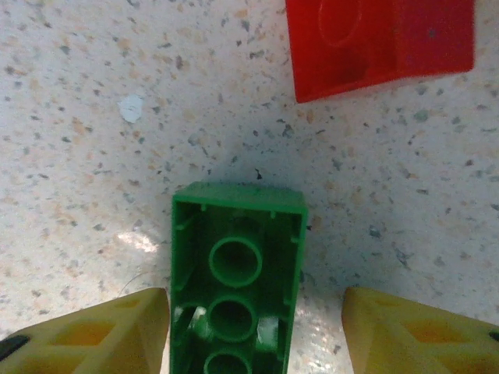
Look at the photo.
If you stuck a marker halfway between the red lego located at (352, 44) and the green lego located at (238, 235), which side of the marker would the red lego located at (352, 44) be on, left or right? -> Right
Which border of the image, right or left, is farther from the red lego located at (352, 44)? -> Left
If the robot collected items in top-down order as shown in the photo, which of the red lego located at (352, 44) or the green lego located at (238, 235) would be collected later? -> The green lego
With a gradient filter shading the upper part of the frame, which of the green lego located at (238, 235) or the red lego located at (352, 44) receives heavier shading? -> The red lego
